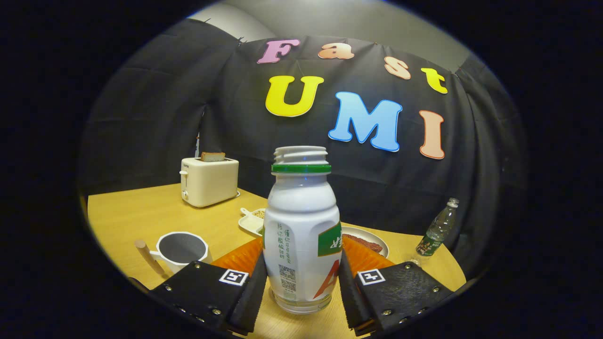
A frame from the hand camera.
I'd like to know the distance between pixel (x=262, y=175) and pixel (x=308, y=72). (Unit: centimetres) A rough figure will do.
65
How far does pixel (x=425, y=142) sit from pixel (x=412, y=203), in centimetres? A rough figure will do.
33
depth of pixel (x=262, y=175)
(Unit: centimetres) A rough figure will do.
73
